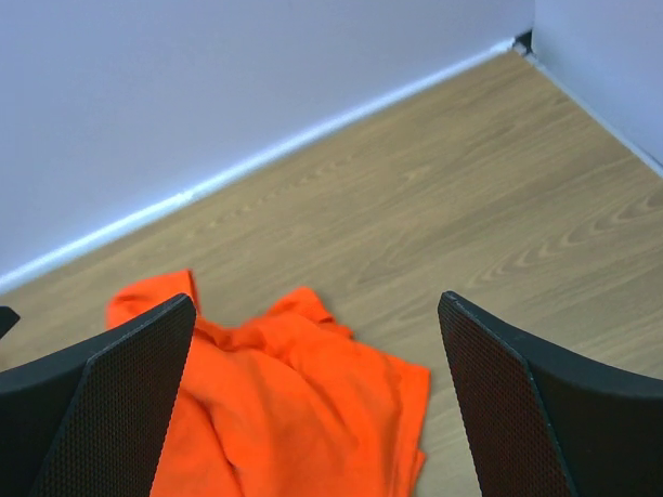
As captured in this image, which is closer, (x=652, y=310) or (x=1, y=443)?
(x=1, y=443)

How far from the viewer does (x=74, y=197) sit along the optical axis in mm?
610

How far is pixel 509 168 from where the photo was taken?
1.526 feet

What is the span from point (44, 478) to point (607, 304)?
0.40 meters

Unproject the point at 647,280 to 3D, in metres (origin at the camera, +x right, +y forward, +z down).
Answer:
(0.266, 0.355, 0.027)

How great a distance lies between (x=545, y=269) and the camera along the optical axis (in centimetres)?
39.0

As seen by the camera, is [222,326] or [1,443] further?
[222,326]

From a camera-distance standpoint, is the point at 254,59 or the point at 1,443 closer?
the point at 1,443

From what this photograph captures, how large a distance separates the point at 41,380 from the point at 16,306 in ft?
2.28

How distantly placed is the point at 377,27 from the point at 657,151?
34.2 cm

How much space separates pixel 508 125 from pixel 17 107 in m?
0.58

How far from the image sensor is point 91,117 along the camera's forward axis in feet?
1.74

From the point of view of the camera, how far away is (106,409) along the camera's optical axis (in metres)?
0.09

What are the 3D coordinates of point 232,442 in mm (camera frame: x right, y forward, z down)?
(-88, 377, 173)

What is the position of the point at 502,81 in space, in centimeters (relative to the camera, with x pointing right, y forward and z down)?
(21.9, 54.1, -21.4)

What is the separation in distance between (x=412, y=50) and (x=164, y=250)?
0.43 m

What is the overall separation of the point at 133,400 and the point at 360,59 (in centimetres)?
54.5

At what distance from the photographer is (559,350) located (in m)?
0.09

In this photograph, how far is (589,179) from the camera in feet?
1.40

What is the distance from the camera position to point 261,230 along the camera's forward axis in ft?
1.78

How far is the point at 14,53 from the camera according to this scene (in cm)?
45.6

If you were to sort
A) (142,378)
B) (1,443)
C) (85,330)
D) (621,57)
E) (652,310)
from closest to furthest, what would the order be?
(1,443) < (142,378) < (652,310) < (621,57) < (85,330)

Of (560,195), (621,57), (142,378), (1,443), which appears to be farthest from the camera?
(621,57)
